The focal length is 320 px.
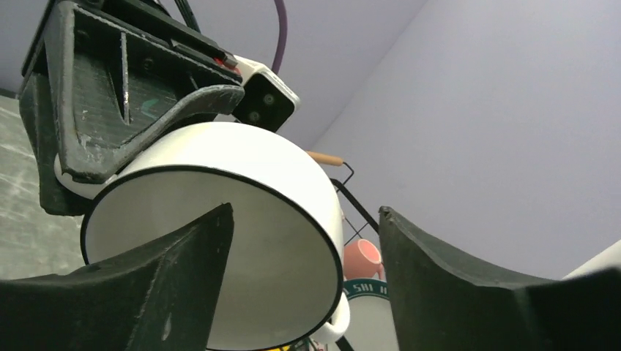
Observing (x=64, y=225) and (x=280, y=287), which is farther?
(x=64, y=225)

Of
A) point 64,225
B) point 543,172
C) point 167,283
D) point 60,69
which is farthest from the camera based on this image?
point 543,172

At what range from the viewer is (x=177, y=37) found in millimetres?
179

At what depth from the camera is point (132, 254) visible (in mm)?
89

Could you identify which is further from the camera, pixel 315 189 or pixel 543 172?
pixel 543 172

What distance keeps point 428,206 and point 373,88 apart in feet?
1.22

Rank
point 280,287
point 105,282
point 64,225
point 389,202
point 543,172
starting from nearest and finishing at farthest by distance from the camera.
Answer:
point 105,282 → point 280,287 → point 64,225 → point 543,172 → point 389,202

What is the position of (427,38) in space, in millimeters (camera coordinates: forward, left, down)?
(806, -283, -346)

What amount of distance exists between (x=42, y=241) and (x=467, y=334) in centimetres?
47.4

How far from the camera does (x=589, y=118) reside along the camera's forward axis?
55.1 cm

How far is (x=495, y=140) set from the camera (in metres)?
0.65

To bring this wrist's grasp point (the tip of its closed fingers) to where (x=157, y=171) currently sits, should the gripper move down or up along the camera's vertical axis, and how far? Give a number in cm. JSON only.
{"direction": "up", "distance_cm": 2.0}

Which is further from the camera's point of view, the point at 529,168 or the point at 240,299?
the point at 529,168

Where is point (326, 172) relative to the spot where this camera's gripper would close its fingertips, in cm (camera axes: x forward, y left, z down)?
(78.7, -3.7, -2.4)

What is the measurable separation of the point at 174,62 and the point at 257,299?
5.18 inches

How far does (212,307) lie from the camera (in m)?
0.12

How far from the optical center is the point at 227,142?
0.12 metres

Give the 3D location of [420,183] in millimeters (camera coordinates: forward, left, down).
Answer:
(737, -243, 23)

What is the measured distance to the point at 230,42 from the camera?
667mm

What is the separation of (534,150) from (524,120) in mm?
65

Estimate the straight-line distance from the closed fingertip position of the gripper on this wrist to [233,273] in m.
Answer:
0.05

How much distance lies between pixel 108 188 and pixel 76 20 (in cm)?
8.0

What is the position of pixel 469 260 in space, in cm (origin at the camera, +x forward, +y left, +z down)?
(8.6, -4.2, 2.3)

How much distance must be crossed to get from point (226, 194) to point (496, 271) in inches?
4.46

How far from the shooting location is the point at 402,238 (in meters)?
0.11

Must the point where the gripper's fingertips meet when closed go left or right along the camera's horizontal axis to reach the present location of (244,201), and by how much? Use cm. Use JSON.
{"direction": "left", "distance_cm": 2.9}

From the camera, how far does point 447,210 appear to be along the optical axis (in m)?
0.68
